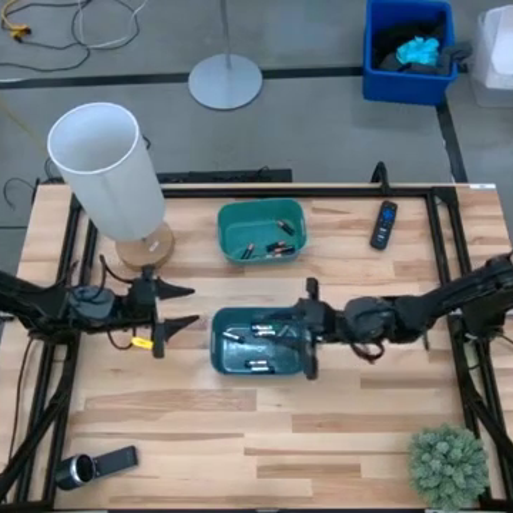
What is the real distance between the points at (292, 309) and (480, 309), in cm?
37.3
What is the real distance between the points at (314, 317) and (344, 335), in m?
0.078
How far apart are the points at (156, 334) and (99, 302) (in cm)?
12.0
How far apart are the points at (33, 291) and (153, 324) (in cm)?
21.7
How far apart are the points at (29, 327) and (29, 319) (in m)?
0.024
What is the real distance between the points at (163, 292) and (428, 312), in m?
0.496
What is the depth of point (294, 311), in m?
0.846
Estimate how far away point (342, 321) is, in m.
0.802
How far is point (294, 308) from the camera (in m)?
0.843
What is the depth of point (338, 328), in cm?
79.6
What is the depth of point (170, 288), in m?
0.896
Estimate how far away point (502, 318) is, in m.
0.875
